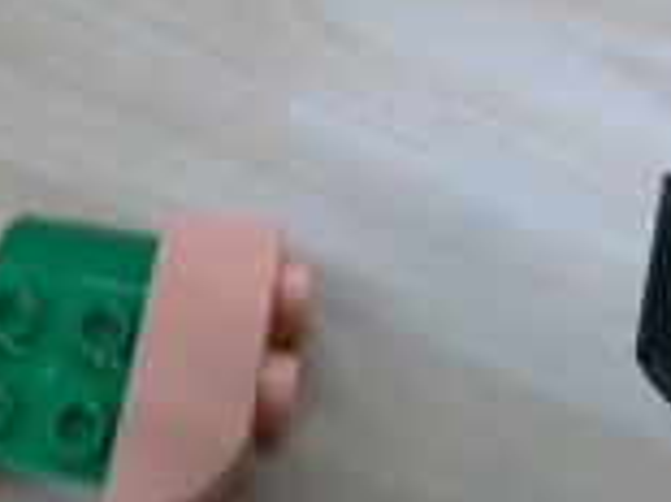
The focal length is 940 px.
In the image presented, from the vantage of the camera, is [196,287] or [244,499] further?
[244,499]

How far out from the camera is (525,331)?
0.588 feet

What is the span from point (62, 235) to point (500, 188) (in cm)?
8.4

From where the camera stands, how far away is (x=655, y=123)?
0.194 meters

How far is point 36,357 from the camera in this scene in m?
0.153

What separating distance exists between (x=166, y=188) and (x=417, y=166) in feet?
0.164

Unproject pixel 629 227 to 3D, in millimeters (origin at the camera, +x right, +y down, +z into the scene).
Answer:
(54, -5, 186)

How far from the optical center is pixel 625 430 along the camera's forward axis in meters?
0.174

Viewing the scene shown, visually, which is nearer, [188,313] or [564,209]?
[188,313]

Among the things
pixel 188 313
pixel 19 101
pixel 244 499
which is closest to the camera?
pixel 188 313

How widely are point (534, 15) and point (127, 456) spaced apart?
0.407 ft

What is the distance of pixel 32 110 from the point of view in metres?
0.190

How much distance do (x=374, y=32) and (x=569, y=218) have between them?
0.055 m

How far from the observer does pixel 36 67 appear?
0.194 metres

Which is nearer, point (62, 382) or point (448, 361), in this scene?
point (62, 382)

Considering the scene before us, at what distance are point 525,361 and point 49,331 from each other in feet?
0.277

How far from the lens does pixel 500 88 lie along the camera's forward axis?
0.195m

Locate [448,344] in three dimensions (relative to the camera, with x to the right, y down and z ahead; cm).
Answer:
(2.0, 1.6, 17.8)

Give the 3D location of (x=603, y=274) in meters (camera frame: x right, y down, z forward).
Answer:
(0.049, 0.004, 0.183)

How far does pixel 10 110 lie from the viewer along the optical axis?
0.190 metres

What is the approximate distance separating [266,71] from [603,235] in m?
0.073

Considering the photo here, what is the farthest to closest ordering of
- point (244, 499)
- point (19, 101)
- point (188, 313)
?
1. point (19, 101)
2. point (244, 499)
3. point (188, 313)

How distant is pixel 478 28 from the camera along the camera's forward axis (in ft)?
0.654
